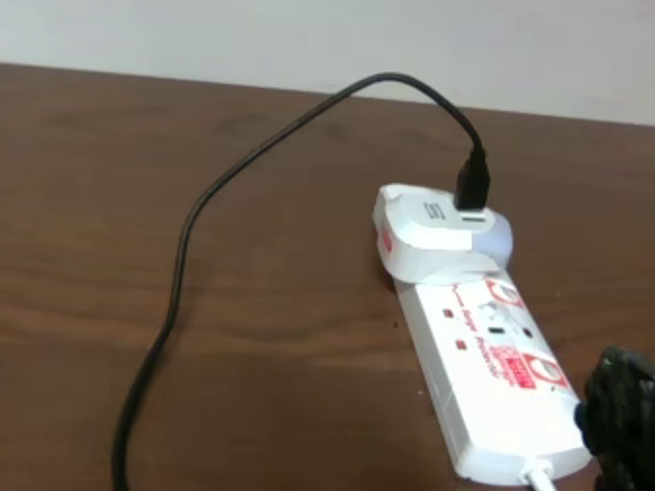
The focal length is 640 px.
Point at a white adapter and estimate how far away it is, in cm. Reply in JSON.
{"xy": [500, 386], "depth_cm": 28.9}
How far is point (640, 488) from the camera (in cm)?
8.5
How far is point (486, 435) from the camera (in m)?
0.270
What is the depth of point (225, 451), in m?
0.277
